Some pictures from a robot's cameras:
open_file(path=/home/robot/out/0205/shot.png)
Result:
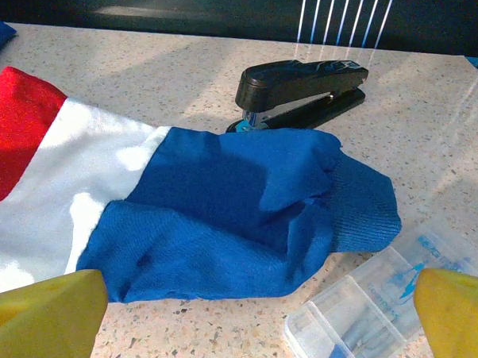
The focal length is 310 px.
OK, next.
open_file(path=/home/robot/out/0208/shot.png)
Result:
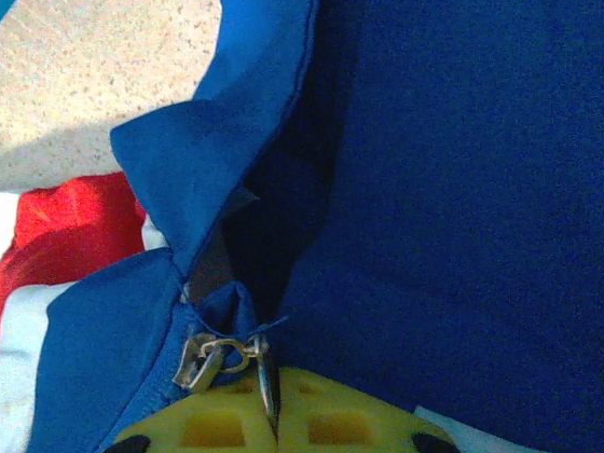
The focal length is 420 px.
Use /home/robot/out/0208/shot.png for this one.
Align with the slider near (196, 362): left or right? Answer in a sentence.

To center on the slider near (196, 362), the arm must translate left.

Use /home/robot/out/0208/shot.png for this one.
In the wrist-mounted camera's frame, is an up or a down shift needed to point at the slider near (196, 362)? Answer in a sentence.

Pointing the TCP at the slider near (196, 362) means moving it in the image up.

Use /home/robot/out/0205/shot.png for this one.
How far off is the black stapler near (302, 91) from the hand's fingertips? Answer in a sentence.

From the fingertips, the distance to the black stapler near (302, 91) comes to 0.184 metres.

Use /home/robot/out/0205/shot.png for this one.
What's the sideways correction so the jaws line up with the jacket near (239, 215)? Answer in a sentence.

The lateral shift required before the jaws line up with the jacket near (239, 215) is 0.011 metres to the left.

